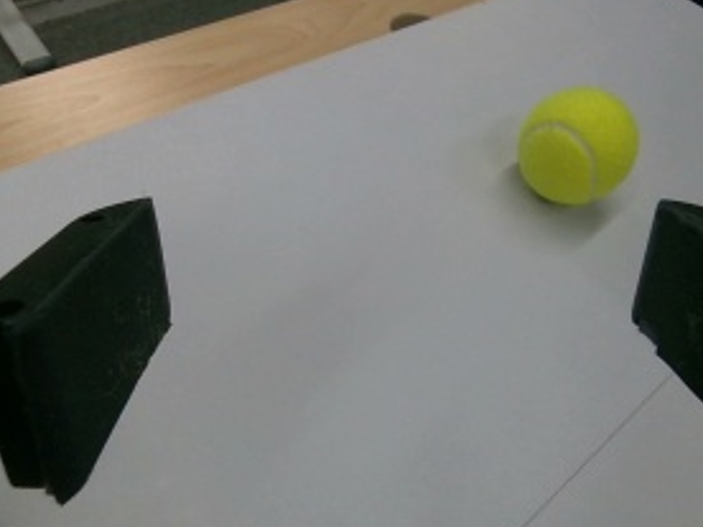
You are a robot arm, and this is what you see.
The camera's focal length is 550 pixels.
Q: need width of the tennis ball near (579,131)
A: About 0.062 m
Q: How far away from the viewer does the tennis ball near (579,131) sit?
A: About 0.295 m
